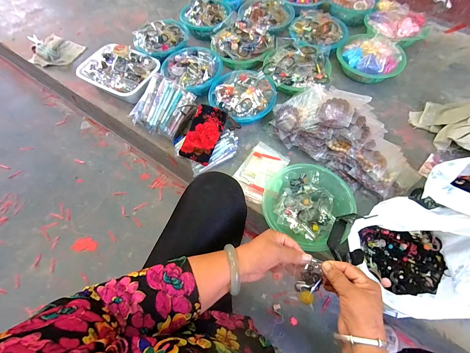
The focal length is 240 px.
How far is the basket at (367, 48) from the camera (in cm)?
91.5
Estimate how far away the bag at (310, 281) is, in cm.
38.9
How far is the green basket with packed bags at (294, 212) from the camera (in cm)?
66.5
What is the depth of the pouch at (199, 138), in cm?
74.0
